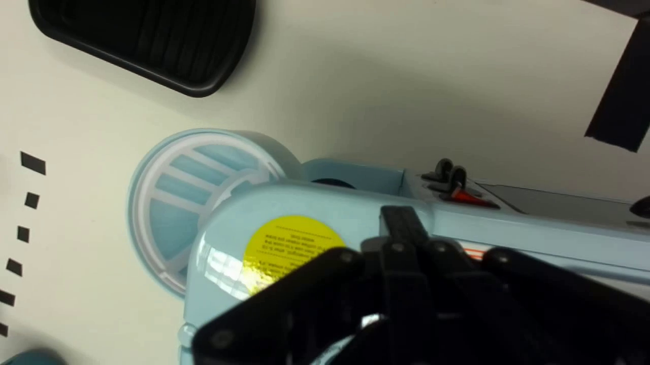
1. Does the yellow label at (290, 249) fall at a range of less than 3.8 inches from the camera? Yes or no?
No
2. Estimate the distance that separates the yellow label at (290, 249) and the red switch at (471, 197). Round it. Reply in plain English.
It's about 4 inches.
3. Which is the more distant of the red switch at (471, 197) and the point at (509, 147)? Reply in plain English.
The point at (509, 147) is more distant.
